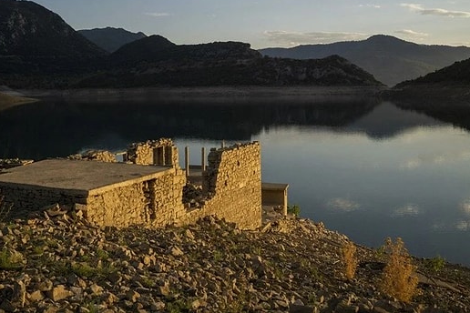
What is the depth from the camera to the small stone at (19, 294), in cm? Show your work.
Edges: (21, 280), (20, 306)
Physical size parallel to the image plane ~ 22.9 cm
Size in the image = sqrt((21 - 20)**2 + (306 - 280)**2) = 26 px
Focal length ~ 560 px
Distance = focal length * physical size / size in the image = 560 * 22.9 / 26 = 493.2 cm
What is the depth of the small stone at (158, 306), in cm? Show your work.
Edges: (150, 306), (165, 306)
Physical size parallel to the image plane ~ 14.5 cm
Size in the image = 165 - 150 = 15 px
Distance = focal length * physical size / size in the image = 560 * 14.5 / 15 = 541.3 cm
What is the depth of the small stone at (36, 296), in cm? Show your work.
Edges: (26, 296), (44, 296)
Physical size parallel to the image plane ~ 15.7 cm
Size in the image = 44 - 26 = 18 px
Distance = focal length * physical size / size in the image = 560 * 15.7 / 18 = 488.4 cm
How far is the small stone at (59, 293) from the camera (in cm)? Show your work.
Edges: (49, 293), (72, 293)
Physical size parallel to the image plane ~ 22.0 cm
Size in the image = 72 - 49 = 23 px
Distance = focal length * physical size / size in the image = 560 * 22.0 / 23 = 535.7 cm
